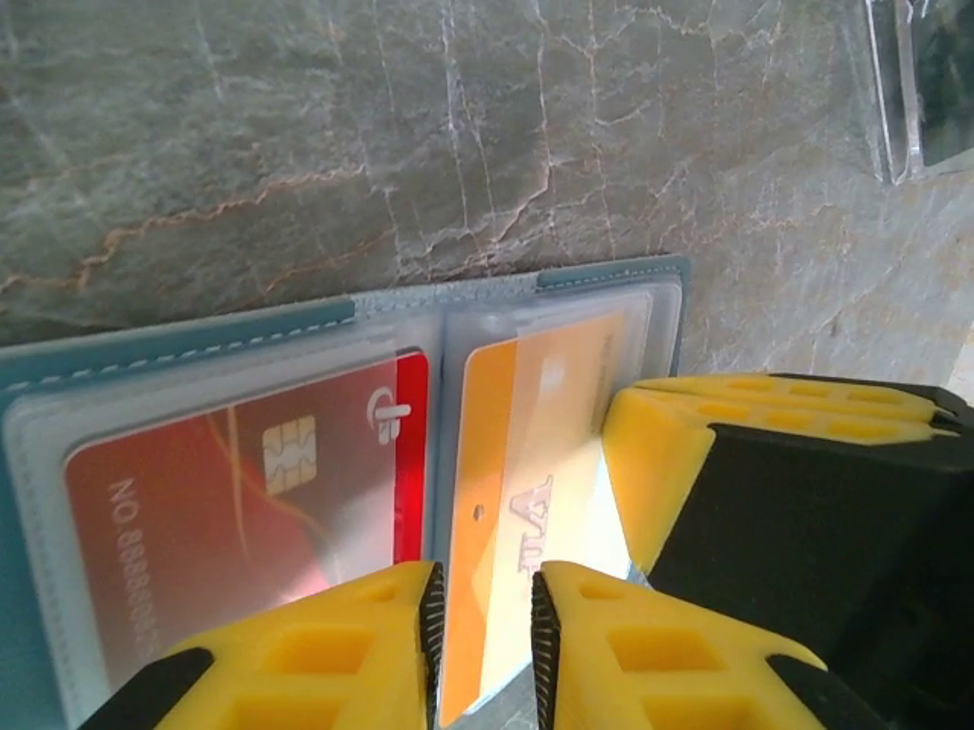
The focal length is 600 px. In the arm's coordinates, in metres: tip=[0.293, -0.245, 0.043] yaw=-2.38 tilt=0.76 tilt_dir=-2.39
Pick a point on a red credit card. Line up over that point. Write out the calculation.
Red credit card: at (218, 516)
Going straight down, the gripper lands at: (403, 520)
Error right in the image ≈ -0.030 m
Error up in the image ≈ 0.019 m
Image right, in the arm's axes = (cos(yaw), sin(yaw)) = (cos(-2.38), sin(-2.38)) = (-0.724, -0.690)
Image up, in the arm's axes = (-sin(yaw), cos(yaw)) = (0.690, -0.724)
Move = error right · image right + error up · image up = -0.030 · (-0.724, -0.690) + 0.019 · (0.690, -0.724) = (0.035, 0.007) m
Target = tip + move = (0.293, -0.245) + (0.035, 0.007) = (0.328, -0.238) m
Distance to move = √(0.035² + 0.007²) = 0.036 m
Lined up before the move (within 0.02 m)? 0.036 ≥ 0.02, so no
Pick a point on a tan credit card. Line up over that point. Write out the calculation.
Tan credit card: at (536, 388)
Going straight down, the gripper lands at: (403, 520)
Error right in the image ≈ 0.032 m
Error up in the image ≈ 0.016 m
Image right, in the arm's axes = (cos(yaw), sin(yaw)) = (cos(-2.38), sin(-2.38)) = (-0.724, -0.690)
Image up, in the arm's axes = (-sin(yaw), cos(yaw)) = (0.690, -0.724)
Move = error right · image right + error up · image up = 0.032 · (-0.724, -0.690) + 0.016 · (0.690, -0.724) = (-0.012, -0.034) m
Target = tip + move = (0.293, -0.245) + (-0.012, -0.034) = (0.281, -0.279) m
Distance to move = √((-0.012)² + (-0.034)²) = 0.036 m
Lined up before the move (within 0.02 m)? 0.036 ≥ 0.02, so no
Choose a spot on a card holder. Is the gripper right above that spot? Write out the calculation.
Card holder: at (133, 425)
Going straight down, the gripper lands at: (403, 520)
Error right in the image ≈ -0.036 m
Error up in the image ≈ 0.036 m
Image right, in the arm's axes = (cos(yaw), sin(yaw)) = (cos(-2.38), sin(-2.38)) = (-0.724, -0.690)
Image up, in the arm's axes = (-sin(yaw), cos(yaw)) = (0.690, -0.724)
Move = error right · image right + error up · image up = -0.036 · (-0.724, -0.690) + 0.036 · (0.690, -0.724) = (0.051, -0.001) m
Target = tip + move = (0.293, -0.245) + (0.051, -0.001) = (0.344, -0.246) m
Distance to move = √(0.051² + (-0.001)²) = 0.051 m
Lined up (within 0.02 m)? 0.051 ≥ 0.02, so no
